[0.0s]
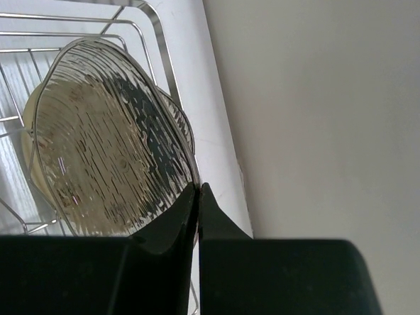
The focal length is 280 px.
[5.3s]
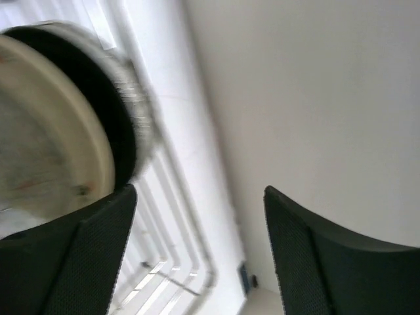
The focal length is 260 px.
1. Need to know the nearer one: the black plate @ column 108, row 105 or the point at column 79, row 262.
point at column 79, row 262
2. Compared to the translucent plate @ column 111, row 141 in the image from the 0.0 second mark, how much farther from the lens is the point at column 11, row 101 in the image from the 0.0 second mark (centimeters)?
10.5
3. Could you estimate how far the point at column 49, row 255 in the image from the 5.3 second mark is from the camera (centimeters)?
6.8
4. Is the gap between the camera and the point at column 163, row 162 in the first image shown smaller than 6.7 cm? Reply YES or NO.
NO
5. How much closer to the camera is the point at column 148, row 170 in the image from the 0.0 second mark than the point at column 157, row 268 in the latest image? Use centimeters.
24.8
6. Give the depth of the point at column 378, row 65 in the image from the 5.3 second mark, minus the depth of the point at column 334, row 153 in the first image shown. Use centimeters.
-11.8
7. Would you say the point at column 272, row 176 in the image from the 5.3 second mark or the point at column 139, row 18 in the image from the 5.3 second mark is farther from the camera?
point at column 272, row 176 in the image from the 5.3 second mark
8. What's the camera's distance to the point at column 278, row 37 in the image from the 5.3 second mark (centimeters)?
35.9
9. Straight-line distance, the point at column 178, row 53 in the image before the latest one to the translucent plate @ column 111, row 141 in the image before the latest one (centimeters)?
31.6
